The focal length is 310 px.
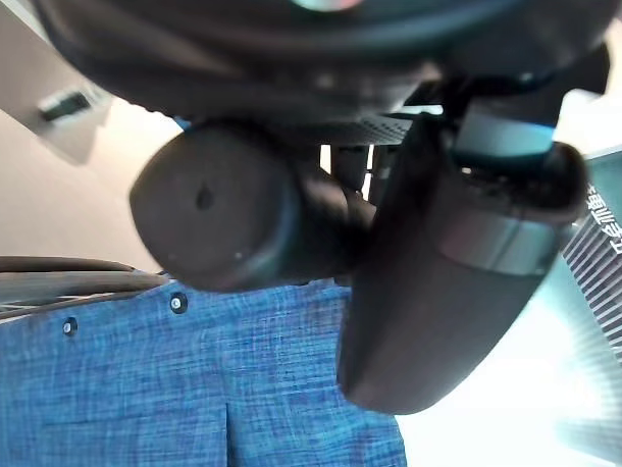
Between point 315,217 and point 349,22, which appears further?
point 315,217

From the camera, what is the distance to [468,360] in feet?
0.22

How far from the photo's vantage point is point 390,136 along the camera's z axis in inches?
3.95

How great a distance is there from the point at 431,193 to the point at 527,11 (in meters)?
0.03

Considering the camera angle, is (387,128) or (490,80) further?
(387,128)

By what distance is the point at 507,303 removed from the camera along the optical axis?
0.188 feet

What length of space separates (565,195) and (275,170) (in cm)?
4.8

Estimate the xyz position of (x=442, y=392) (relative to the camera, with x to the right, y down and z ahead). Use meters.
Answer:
(0.033, 0.040, 0.075)

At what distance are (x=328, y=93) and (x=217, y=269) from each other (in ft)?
0.11

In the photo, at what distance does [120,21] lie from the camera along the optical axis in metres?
0.04

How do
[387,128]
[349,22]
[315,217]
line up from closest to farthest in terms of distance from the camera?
[349,22] < [315,217] < [387,128]

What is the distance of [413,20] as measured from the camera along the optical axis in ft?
0.13

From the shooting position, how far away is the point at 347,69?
46 millimetres

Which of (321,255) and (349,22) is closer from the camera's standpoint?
(349,22)

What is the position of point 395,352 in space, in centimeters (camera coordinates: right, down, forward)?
(2.0, 2.8, 7.0)

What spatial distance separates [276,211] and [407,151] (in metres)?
0.03

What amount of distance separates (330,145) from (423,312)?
0.232 feet

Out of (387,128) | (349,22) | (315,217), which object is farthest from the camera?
(387,128)

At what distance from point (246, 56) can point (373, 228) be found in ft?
0.14

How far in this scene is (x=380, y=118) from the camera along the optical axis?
0.278ft

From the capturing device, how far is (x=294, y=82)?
48 millimetres

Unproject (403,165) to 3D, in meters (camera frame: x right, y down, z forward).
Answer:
(0.018, -0.013, 0.060)

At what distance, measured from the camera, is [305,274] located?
0.07 metres
